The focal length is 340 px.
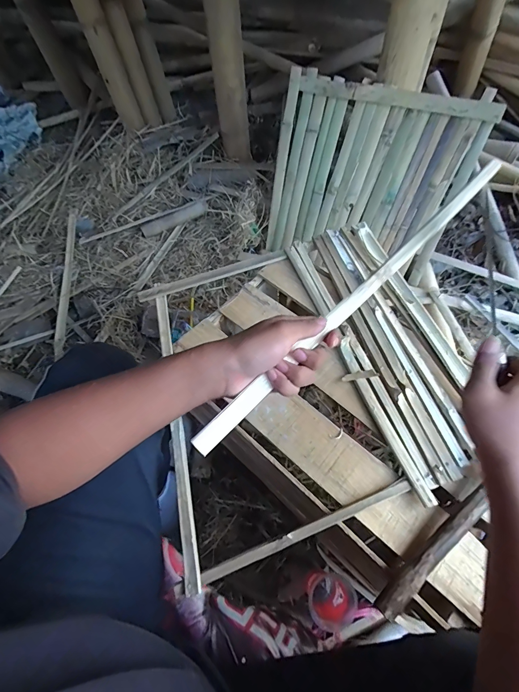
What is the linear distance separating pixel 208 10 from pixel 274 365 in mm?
1101

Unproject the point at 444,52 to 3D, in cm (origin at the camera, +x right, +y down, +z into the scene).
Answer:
(64.0, -101.3, 116.7)

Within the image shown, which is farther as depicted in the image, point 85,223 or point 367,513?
point 85,223

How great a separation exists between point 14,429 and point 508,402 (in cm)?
45.4

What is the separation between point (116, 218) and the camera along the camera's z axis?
1185mm

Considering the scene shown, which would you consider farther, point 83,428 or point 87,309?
point 87,309

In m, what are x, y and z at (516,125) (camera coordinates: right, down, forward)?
(0.986, -0.844, 1.296)

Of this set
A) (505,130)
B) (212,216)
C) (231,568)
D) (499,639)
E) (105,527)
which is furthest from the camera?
(505,130)

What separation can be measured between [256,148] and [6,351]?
1.212 m

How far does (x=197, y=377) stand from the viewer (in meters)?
0.324

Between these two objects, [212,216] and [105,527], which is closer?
[105,527]

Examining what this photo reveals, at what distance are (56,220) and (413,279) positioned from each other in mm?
1196

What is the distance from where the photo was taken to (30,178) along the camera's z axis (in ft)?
4.188

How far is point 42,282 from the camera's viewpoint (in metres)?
1.056

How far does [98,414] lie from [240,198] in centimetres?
94.0

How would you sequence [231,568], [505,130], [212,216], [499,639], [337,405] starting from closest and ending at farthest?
[499,639]
[231,568]
[337,405]
[212,216]
[505,130]

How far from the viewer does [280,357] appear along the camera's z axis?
0.330m

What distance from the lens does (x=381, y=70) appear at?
789 millimetres

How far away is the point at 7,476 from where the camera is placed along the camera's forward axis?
303 mm

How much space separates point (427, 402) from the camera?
1.790 ft

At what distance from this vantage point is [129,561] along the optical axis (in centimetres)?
39.4

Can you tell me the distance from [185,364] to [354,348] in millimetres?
363

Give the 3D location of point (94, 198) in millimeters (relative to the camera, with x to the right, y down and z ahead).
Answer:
(-601, -537, 1234)
